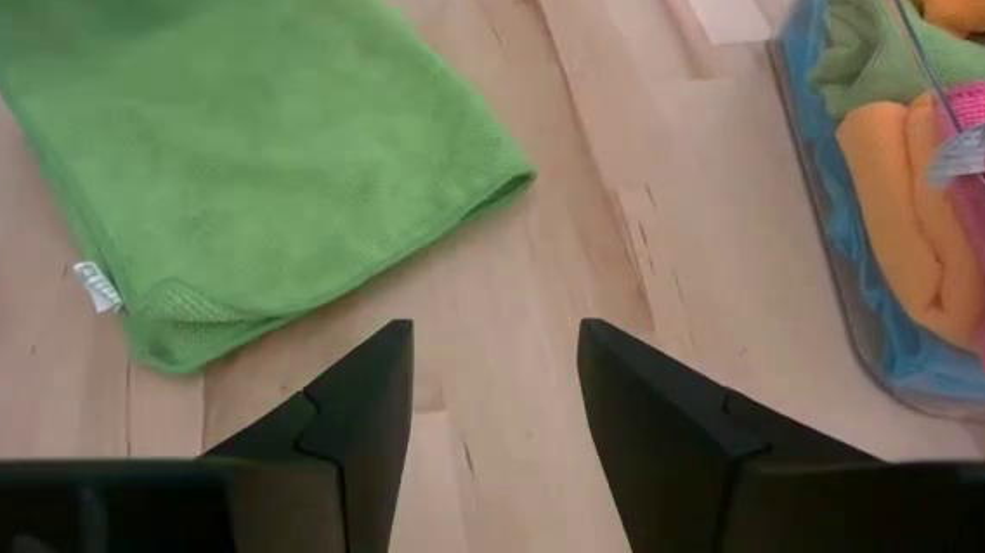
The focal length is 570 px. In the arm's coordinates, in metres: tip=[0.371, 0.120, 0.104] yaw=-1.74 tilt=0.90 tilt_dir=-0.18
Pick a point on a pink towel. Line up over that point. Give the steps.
Pink towel: at (978, 99)
Going straight down, the gripper lands at: (474, 455)
Error right in the picture ≈ 0.185 m
Error up in the picture ≈ 0.113 m
Picture right, in the arm's axes = (cos(yaw), sin(yaw)) = (cos(-1.74), sin(-1.74)) = (-0.168, -0.986)
Picture up, in the arm's axes = (-sin(yaw), cos(yaw)) = (0.986, -0.168)
Move = error right × picture right + error up × picture up = 0.185 × (-0.168, -0.986) + 0.113 × (0.986, -0.168) = (0.080, -0.201) m
New position = tip + move = (0.371, 0.120) + (0.080, -0.201) = (0.451, -0.081) m
Distance to move = √(0.080² + (-0.201)²) = 0.216 m
Lined up to begin with (within 0.02 m)? 0.216 ≥ 0.02, so no
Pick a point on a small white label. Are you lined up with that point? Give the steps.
Small white label: at (99, 286)
Going straight down, the gripper lands at: (474, 455)
Error right in the picture ≈ -0.156 m
Error up in the picture ≈ 0.064 m
Picture right, in the arm's axes = (cos(yaw), sin(yaw)) = (cos(-1.74), sin(-1.74)) = (-0.168, -0.986)
Picture up, in the arm's axes = (-sin(yaw), cos(yaw)) = (0.986, -0.168)
Move = error right × picture right + error up × picture up = -0.156 × (-0.168, -0.986) + 0.064 × (0.986, -0.168) = (0.089, 0.143) m
New position = tip + move = (0.371, 0.120) + (0.089, 0.143) = (0.460, 0.263) m
Distance to move = √(0.089² + 0.143²) = 0.168 m
Lined up (within 0.02 m)? 0.168 ≥ 0.02, so no
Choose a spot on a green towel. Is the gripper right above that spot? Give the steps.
Green towel: at (269, 146)
Going straight down, the gripper lands at: (474, 455)
Error right in the picture ≈ -0.098 m
Error up in the picture ≈ 0.142 m
Picture right, in the arm's axes = (cos(yaw), sin(yaw)) = (cos(-1.74), sin(-1.74)) = (-0.168, -0.986)
Picture up, in the arm's axes = (-sin(yaw), cos(yaw)) = (0.986, -0.168)
Move = error right × picture right + error up × picture up = -0.098 × (-0.168, -0.986) + 0.142 × (0.986, -0.168) = (0.156, 0.073) m
New position = tip + move = (0.371, 0.120) + (0.156, 0.073) = (0.527, 0.193) m
Distance to move = √(0.156² + 0.073²) = 0.172 m
Lined up (within 0.02 m)? 0.172 ≥ 0.02, so no
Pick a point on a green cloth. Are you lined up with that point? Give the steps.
Green cloth: at (866, 73)
Going straight down, the gripper lands at: (474, 455)
Error right in the picture ≈ 0.176 m
Error up in the picture ≈ 0.154 m
Picture right, in the arm's axes = (cos(yaw), sin(yaw)) = (cos(-1.74), sin(-1.74)) = (-0.168, -0.986)
Picture up, in the arm's axes = (-sin(yaw), cos(yaw)) = (0.986, -0.168)
Move = error right × picture right + error up × picture up = 0.176 × (-0.168, -0.986) + 0.154 × (0.986, -0.168) = (0.122, -0.199) m
New position = tip + move = (0.371, 0.120) + (0.122, -0.199) = (0.493, -0.079) m
Distance to move = √(0.122² + (-0.199)²) = 0.233 m
Lined up (within 0.02 m)? 0.233 ≥ 0.02, so no
